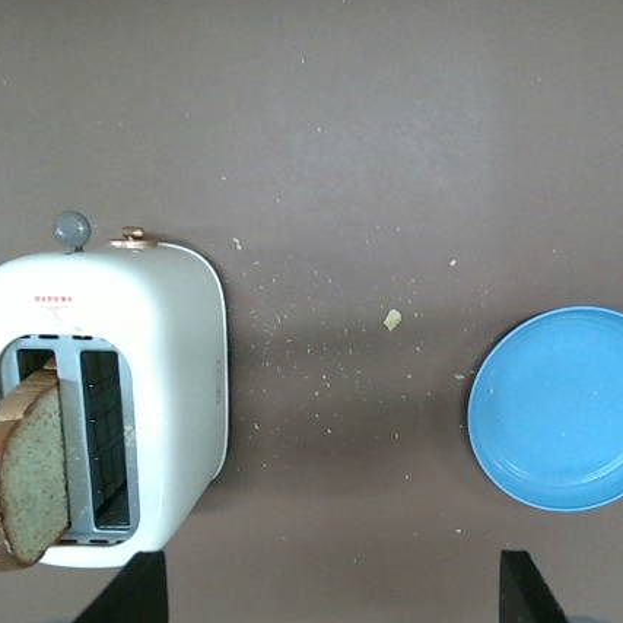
**After going 30 inches forward, am I still short of the blue plate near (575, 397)? Format: JSON**
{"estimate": false}

**You're looking through the wrist camera. How would you move to aim straight at the toaster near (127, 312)? Use inches. Format: JSON Count right and down as positive.**
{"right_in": -5.8, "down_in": -2.7}

**In this picture, the blue plate is left of the gripper or right? Format: JSON**
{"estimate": "right"}

**How far away is the toast slice near (13, 453) from the hand's fingertips? Use inches. Format: JSON**
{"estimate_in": 9.9}

**Determine the axial distance between the fingertips and the toaster. Use inches. Format: JSON**
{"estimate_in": 8.0}

